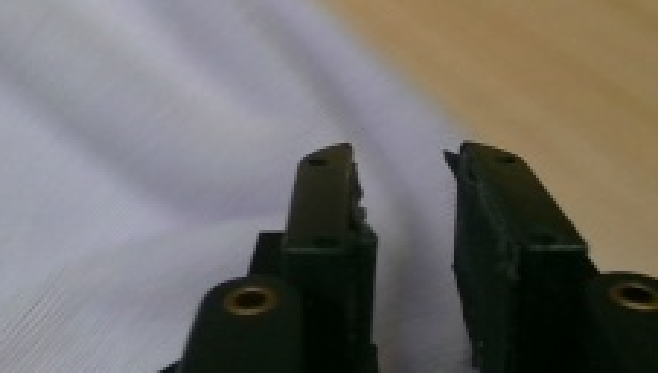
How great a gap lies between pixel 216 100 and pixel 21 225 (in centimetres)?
6.3

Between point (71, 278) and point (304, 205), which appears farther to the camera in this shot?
point (71, 278)

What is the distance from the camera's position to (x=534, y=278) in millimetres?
72

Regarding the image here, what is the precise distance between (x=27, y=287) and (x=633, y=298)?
148 mm

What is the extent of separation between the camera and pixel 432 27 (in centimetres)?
19.8

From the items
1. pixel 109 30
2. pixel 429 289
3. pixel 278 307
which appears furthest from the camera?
pixel 109 30

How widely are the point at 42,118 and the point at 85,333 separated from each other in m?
0.069

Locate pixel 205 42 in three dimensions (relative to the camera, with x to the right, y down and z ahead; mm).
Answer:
(-39, -45, 198)

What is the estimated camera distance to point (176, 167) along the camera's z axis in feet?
0.591

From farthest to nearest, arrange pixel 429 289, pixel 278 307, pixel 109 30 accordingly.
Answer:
pixel 109 30, pixel 429 289, pixel 278 307

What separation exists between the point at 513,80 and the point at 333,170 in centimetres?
11.3

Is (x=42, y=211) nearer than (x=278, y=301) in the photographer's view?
No

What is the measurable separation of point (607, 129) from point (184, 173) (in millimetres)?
122

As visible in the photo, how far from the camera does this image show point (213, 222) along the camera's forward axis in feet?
0.567

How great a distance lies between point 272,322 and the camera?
2.63 inches

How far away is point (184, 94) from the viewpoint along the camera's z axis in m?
0.190

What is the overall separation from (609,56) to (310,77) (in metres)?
0.094

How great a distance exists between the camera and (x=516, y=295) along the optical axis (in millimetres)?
73

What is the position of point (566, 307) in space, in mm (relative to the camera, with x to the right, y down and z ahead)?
(27, 14, 73)

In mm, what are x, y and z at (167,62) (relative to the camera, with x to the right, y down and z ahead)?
(-49, -38, 195)

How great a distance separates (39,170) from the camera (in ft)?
0.594

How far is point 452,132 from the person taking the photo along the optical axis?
18.2cm

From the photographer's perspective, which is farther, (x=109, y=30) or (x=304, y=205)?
(x=109, y=30)
